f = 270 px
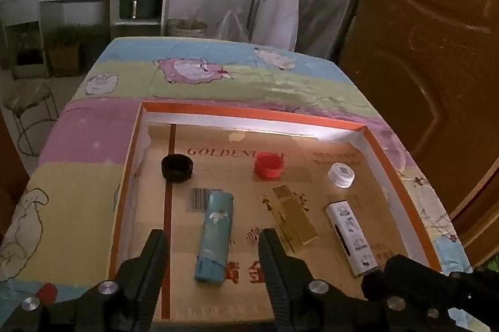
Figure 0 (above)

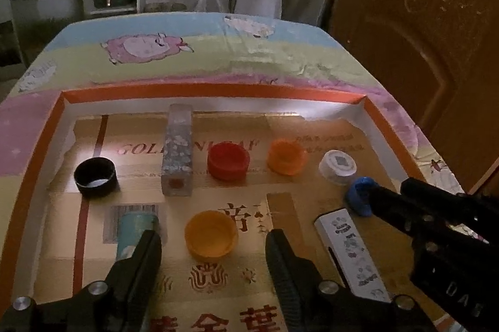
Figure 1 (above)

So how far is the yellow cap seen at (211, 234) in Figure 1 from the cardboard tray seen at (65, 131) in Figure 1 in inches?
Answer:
6in
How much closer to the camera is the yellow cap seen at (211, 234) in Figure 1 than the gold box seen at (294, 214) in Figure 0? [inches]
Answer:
3in
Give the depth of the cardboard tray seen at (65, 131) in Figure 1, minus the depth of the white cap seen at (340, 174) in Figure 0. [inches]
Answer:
-3in
